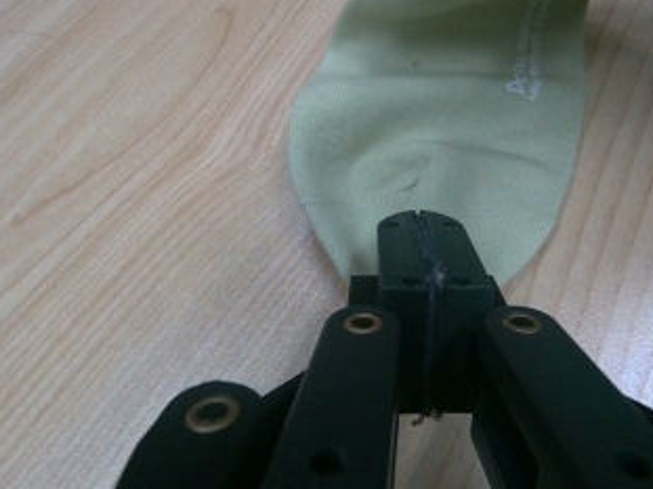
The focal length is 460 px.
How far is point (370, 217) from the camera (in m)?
0.106
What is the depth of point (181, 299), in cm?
11.6
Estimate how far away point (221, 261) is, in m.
0.120
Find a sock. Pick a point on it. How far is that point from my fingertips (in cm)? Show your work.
Where the fingertips would meet: pixel (412, 267), depth ≈ 11.4 cm
Sock: pixel (444, 120), depth ≈ 12.1 cm
Ahead = object depth − fingertip depth = 12.1 − 11.4 = 0.7 cm
Right of the fingertips ≈ 0.9 cm
Down from the fingertips ≈ -3.8 cm
Straight-line distance = √(ahead² + right² + down²) = √(0.7² + 0.9² + (-3.8)²) = 4.0 cm
